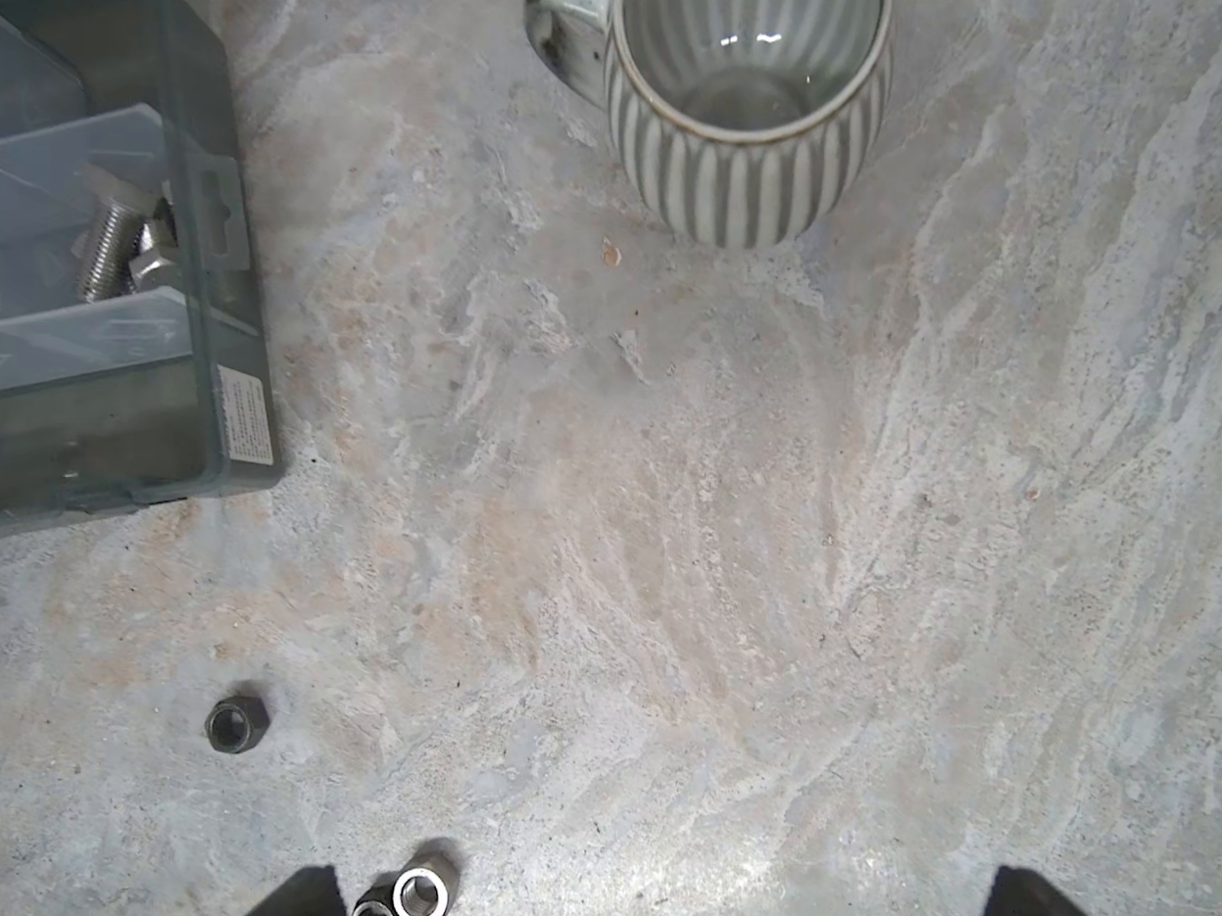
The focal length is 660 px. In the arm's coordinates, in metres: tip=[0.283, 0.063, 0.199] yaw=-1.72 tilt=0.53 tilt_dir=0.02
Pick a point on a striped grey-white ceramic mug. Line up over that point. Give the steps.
Striped grey-white ceramic mug: at (730, 183)
Going straight down, the gripper lands at: (697, 682)
Gap right in the picture ≈ 0.015 m
Gap up in the picture ≈ 0.165 m
Picture right, in the arm's axes = (cos(yaw), sin(yaw)) = (cos(-1.72), sin(-1.72)) = (-0.149, -0.989)
Picture up, in the arm's axes = (-sin(yaw), cos(yaw)) = (0.989, -0.149)
Move = gap right * picture right + gap up * picture up = 0.015 * (-0.149, -0.989) + 0.165 * (0.989, -0.149) = (0.161, -0.039) m
Goal = tip + move = (0.283, 0.063) + (0.161, -0.039) = (0.444, 0.024) m
Distance to move = sqrt(0.161^2 + (-0.039)^2) = 0.166 m
Already lined up (within 0.02 m)? 0.166 >= 0.02, so no
